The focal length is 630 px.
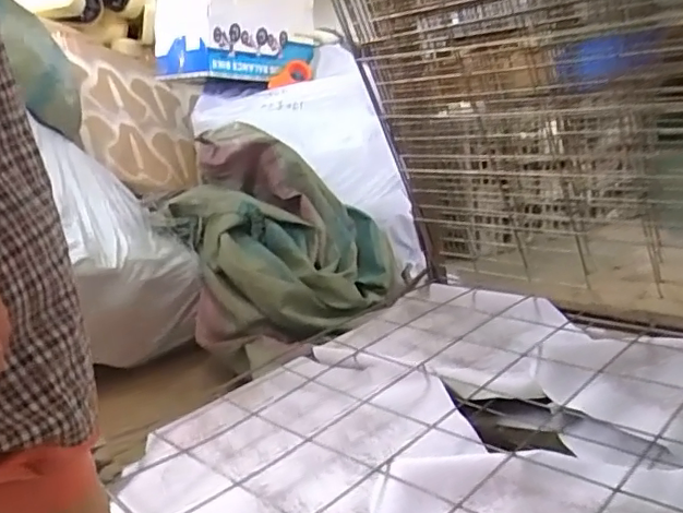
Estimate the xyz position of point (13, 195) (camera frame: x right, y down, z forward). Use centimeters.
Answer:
(-20.7, -3.8, 39.6)

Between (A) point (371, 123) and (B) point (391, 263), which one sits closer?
(B) point (391, 263)

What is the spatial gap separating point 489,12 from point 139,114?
151.6 cm

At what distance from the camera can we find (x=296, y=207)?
1396mm

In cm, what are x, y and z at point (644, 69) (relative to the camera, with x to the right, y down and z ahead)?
(34.3, -21.2, 71.1)

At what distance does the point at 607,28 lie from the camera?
70.4 cm

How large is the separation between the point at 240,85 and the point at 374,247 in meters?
0.84

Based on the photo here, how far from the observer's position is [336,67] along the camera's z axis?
1.84 meters

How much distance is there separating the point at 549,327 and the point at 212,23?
1.36 m

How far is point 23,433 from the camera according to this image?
1.200ft

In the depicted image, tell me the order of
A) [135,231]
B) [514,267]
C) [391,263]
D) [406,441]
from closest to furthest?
[406,441] → [514,267] → [135,231] → [391,263]

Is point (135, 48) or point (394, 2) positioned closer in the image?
point (394, 2)

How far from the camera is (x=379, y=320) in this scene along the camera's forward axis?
1002 millimetres

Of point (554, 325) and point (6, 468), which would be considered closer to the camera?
point (6, 468)

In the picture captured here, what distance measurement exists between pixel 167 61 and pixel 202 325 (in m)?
1.09

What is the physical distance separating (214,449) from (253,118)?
1.31 metres

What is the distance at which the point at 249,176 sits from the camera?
1.44 meters

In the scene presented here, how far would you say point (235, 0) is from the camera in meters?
1.84

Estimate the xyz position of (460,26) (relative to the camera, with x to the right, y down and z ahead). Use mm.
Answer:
(160, -308, 842)

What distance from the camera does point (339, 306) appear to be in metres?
1.23

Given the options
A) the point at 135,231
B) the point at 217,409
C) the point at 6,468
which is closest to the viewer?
the point at 6,468

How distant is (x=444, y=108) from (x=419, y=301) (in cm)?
36.3

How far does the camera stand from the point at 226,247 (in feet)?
4.05
